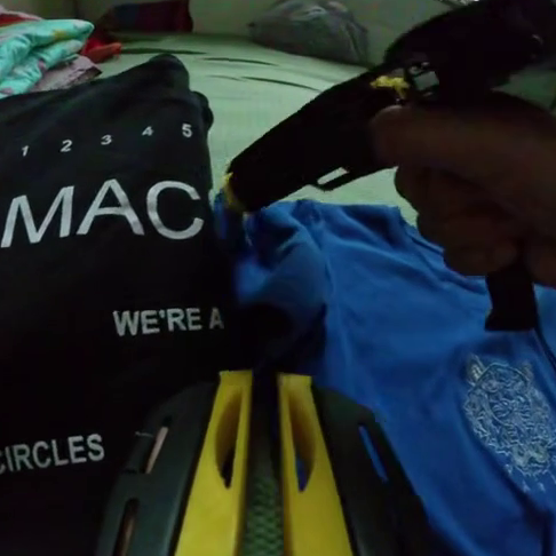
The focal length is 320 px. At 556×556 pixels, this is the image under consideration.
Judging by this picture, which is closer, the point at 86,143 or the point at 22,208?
the point at 22,208

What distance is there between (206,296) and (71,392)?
0.399 feet

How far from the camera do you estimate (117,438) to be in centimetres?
17.5

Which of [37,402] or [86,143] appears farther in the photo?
[86,143]

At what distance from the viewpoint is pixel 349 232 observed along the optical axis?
452mm

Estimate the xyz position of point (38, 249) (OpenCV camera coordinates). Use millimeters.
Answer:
(-164, -33, 195)

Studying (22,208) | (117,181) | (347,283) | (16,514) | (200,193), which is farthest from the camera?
(347,283)

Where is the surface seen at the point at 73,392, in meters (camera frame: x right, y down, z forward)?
(-0.132, 0.064, 0.172)

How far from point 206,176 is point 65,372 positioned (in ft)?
0.681

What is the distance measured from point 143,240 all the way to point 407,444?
30.5 centimetres

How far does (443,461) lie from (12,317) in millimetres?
400

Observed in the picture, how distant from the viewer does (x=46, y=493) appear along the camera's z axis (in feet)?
0.448

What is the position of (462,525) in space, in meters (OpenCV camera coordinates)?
(0.200, 0.234, 0.229)

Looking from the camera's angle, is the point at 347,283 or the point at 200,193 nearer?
the point at 200,193

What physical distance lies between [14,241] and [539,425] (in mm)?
605

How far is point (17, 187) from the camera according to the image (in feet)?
0.727

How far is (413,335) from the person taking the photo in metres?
0.364

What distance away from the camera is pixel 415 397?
0.314 meters

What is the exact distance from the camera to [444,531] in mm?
223

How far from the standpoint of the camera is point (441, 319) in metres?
0.391

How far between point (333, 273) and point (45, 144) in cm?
33.7

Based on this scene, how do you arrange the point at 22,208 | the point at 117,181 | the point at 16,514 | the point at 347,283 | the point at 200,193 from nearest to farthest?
the point at 16,514 < the point at 22,208 < the point at 117,181 < the point at 200,193 < the point at 347,283

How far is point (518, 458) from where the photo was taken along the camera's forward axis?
0.284 meters
